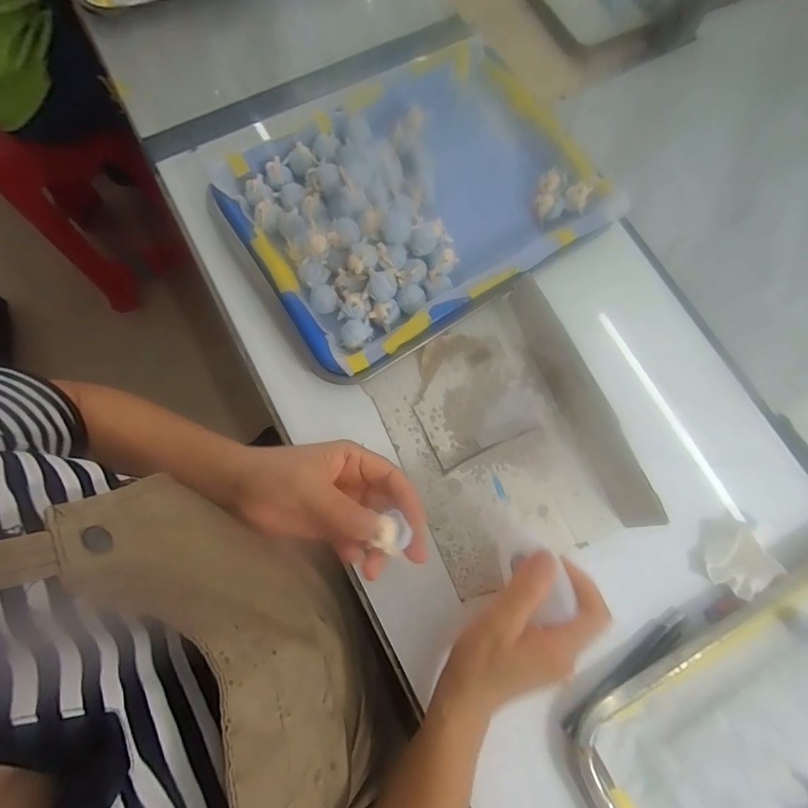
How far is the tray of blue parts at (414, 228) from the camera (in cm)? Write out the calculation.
Edge pixels: (270, 288), (551, 113)
Actual span ≈ 32.3 cm
Span in the image = √((551 - 270)² + (288 - 113)²) = 331 px
Focal length ≈ 410 px
Depth = focal length · actual span / span in the image = 410 · 32.3 / 331 = 40.0 cm
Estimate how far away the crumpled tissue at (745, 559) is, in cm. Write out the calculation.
Edge pixels: (715, 537), (759, 593)
Actual span ≈ 6.0 cm
Span in the image = √((759 - 715)² + (593 - 537)²) = 71 px
Depth = focal length · actual span / span in the image = 410 · 6.0 / 71 = 34.6 cm
